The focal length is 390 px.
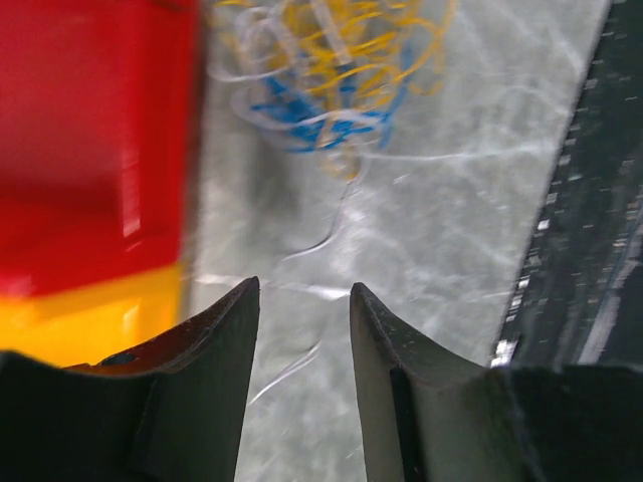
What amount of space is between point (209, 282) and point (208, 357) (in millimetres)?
141

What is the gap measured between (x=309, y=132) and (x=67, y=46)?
0.116 meters

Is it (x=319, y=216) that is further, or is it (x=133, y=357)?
(x=319, y=216)

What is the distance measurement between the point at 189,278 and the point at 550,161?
0.705ft

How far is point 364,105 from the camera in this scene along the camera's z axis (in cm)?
20.1

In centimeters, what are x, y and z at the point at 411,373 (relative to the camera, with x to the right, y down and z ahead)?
(1.6, 2.2, 6.7)

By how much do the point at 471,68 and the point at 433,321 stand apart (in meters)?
0.147

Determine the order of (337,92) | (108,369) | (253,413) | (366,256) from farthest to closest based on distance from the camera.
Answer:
1. (253,413)
2. (366,256)
3. (337,92)
4. (108,369)

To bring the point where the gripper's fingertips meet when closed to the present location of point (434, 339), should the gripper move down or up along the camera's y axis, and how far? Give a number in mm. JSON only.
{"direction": "down", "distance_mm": 44}

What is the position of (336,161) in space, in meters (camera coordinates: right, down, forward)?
(0.008, -0.044, 0.208)

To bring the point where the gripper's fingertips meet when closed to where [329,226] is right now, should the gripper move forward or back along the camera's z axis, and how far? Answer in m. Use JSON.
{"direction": "forward", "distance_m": 0.069}

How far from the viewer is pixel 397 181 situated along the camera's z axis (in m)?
0.216

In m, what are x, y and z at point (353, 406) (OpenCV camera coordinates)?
(0.022, 0.108, 0.260)

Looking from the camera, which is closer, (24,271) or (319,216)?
(24,271)

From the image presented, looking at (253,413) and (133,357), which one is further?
(253,413)

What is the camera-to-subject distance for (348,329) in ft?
0.790

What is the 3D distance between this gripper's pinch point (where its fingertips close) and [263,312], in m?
0.088

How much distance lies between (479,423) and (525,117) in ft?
0.717

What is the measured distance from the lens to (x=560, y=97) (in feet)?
0.698

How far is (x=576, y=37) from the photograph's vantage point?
204mm

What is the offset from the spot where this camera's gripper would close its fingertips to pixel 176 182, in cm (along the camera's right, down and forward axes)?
(-5.6, -4.4, 2.0)

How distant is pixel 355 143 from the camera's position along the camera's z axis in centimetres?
20.6

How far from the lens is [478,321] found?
0.826 ft

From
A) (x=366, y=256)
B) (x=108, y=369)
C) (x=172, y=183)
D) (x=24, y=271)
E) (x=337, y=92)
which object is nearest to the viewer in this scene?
(x=108, y=369)

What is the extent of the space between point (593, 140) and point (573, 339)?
132 mm

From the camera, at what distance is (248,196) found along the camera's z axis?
0.208m

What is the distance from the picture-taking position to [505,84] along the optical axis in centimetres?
20.7
